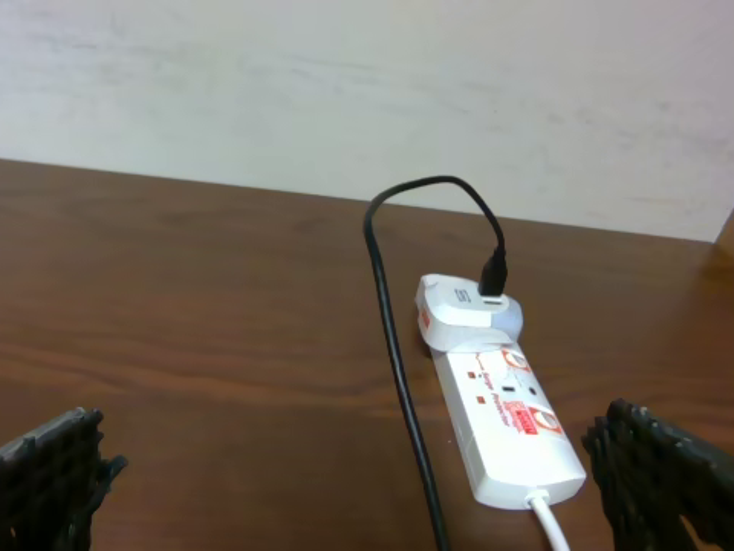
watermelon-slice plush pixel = watermelon-slice plush not found
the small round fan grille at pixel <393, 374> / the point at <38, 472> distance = not in this picture
